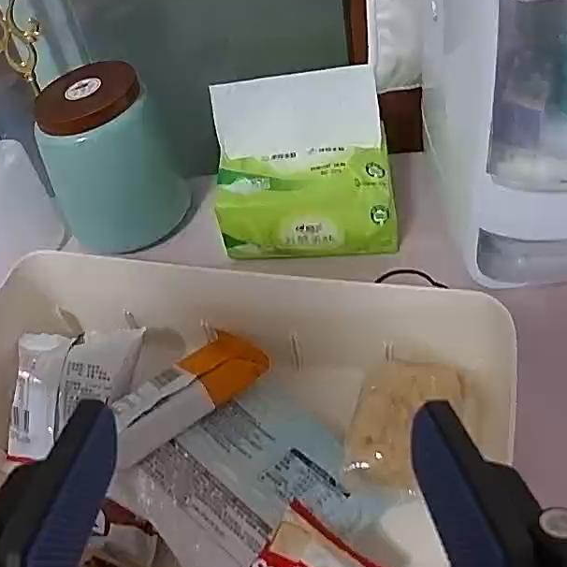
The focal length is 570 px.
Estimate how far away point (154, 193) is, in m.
0.446
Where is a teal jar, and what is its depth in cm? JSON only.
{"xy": [112, 166], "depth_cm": 41.2}
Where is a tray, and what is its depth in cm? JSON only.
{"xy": [263, 284], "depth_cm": 32.1}
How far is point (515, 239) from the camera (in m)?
0.330
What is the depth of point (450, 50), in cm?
31.1
